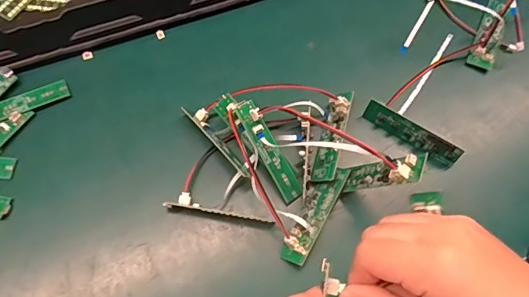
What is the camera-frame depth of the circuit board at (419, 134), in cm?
35.3
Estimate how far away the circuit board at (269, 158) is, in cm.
33.1
